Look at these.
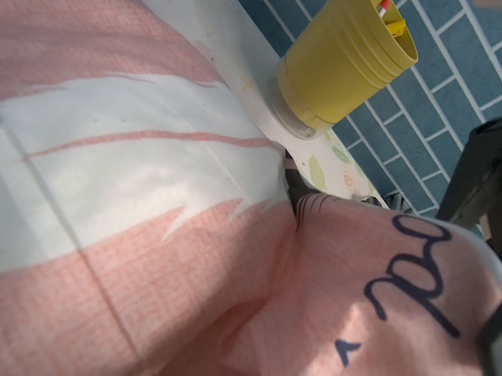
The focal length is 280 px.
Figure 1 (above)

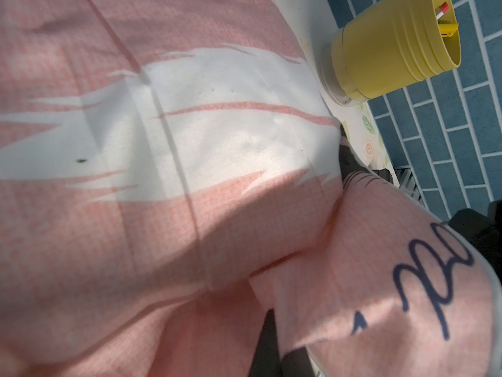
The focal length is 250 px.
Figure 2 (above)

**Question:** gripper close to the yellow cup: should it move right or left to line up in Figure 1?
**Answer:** Right.

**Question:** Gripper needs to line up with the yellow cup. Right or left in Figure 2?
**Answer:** Right.

